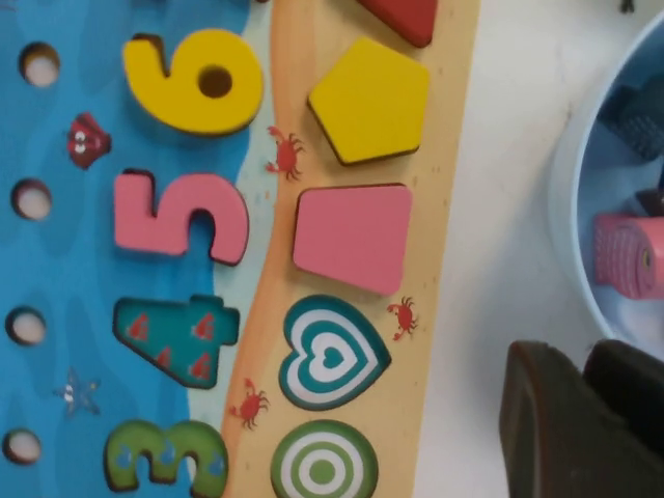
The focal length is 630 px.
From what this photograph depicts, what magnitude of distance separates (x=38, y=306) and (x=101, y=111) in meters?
0.062

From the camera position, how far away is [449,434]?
20.8 cm

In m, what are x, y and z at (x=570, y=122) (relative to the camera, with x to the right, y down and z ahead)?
(0.071, -0.040, 0.191)

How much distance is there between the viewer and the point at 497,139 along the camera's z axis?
7.71 inches

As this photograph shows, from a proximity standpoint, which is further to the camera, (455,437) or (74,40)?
(455,437)

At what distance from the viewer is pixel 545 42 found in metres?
0.191

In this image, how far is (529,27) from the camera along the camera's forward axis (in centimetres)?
19.1

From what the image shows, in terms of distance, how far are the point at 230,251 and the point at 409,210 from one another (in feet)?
0.177

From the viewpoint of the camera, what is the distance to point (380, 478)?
207 mm

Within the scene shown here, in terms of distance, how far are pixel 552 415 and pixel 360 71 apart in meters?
0.123

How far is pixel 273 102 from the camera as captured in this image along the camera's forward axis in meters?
0.188

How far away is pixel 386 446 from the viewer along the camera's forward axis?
20.5cm

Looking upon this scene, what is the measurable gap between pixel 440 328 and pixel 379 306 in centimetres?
2.2

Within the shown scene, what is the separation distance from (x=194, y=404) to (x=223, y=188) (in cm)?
7.0

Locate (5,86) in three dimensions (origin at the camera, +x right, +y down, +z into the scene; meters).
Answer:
(-0.096, -0.049, 0.186)

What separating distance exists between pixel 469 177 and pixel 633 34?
0.211 ft

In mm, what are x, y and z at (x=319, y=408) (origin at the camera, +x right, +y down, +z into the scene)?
(-5, 49, 203)

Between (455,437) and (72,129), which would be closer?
(72,129)

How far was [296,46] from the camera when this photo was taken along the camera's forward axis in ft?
0.610

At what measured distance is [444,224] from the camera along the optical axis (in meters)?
0.195
